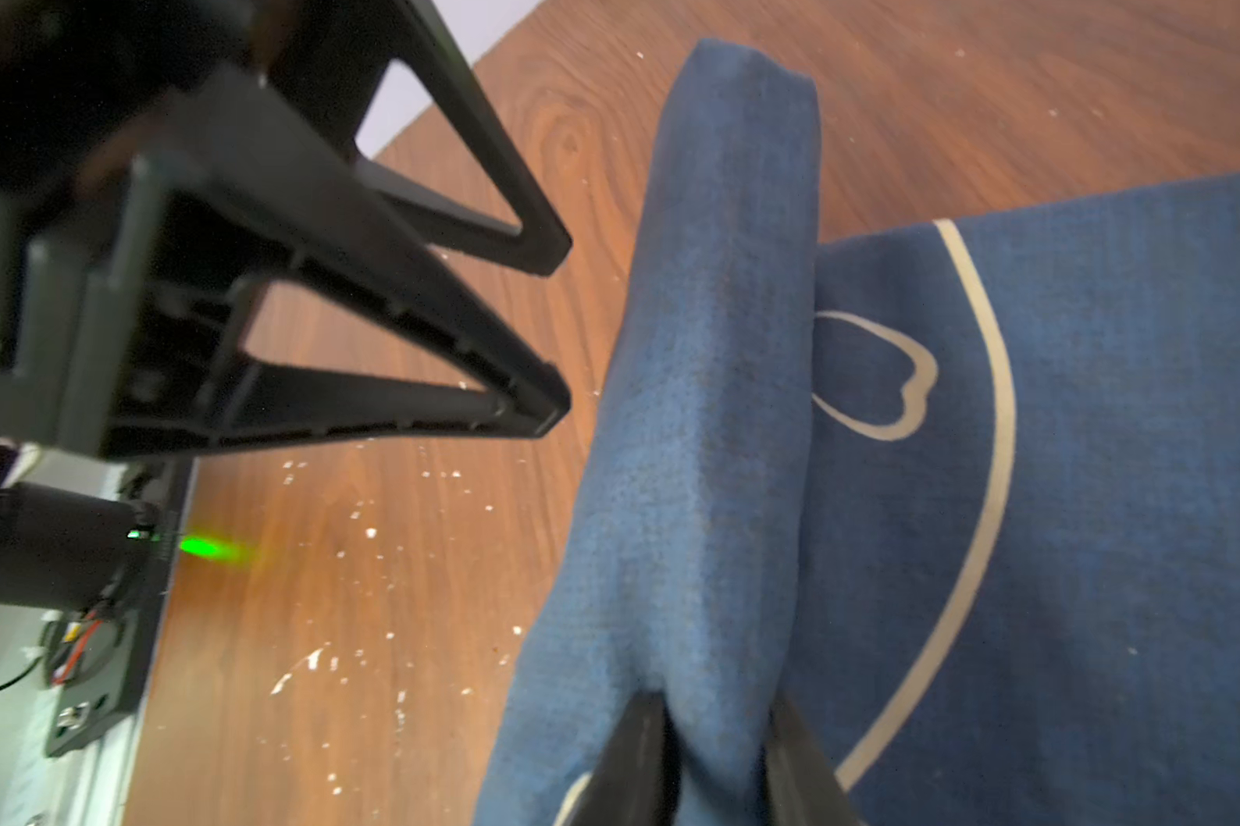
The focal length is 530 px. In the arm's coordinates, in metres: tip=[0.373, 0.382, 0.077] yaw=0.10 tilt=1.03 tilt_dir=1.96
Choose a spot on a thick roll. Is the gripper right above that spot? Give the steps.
Thick roll: at (723, 373)
Spot straight below the gripper: (755, 722)
Offset right in the image ~ 0.016 m (measured parallel to the ground, though from here the point appears left of the landing spot)
Offset up in the image ~ 0.059 m
Image right, in the arm's axes = (cos(yaw), sin(yaw)) = (cos(0.10), sin(0.10)) = (0.995, 0.100)
Image up, in the arm's axes = (-sin(yaw), cos(yaw)) = (-0.100, 0.995)
Move = offset right * image right + offset up * image up = 0.016 * (0.995, 0.100) + 0.059 * (-0.100, 0.995) = (0.010, 0.060) m
Target = tip + move = (0.373, 0.382) + (0.010, 0.060) = (0.383, 0.442) m
Distance to move = sqrt(0.010**2 + 0.060**2) = 0.061 m
Lined up (within 0.02 m)? 0.061 >= 0.02, so no
